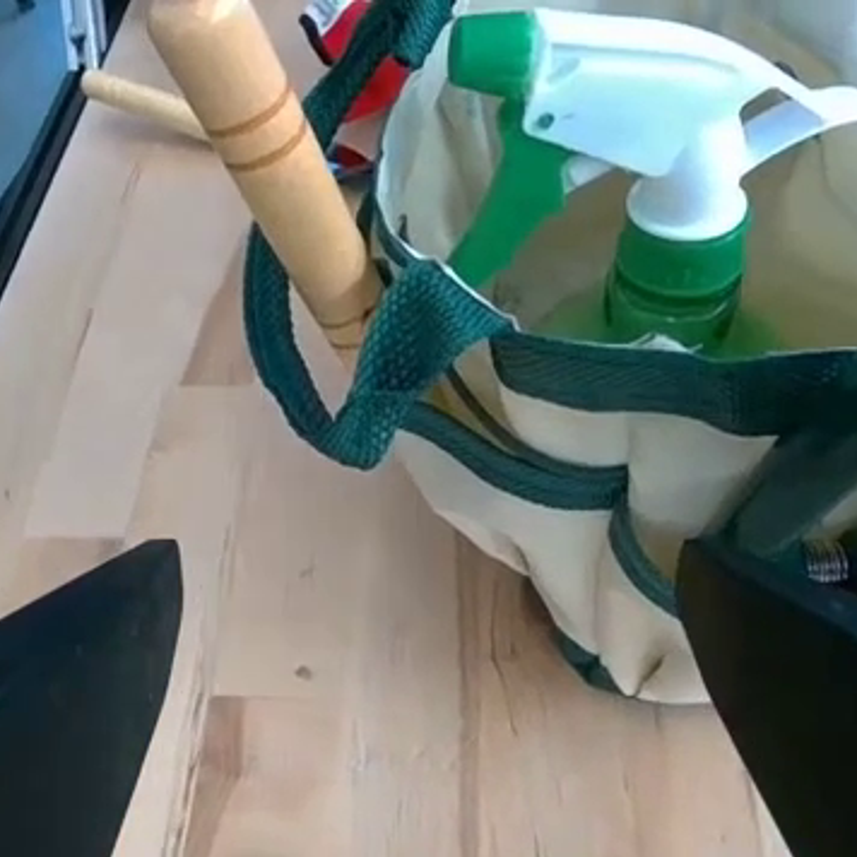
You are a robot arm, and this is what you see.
Measured from the fingertips in the gripper frame, the wooden handle @ (x=263, y=131) lies 3 cm to the left, 6 cm up and 3 cm forward.
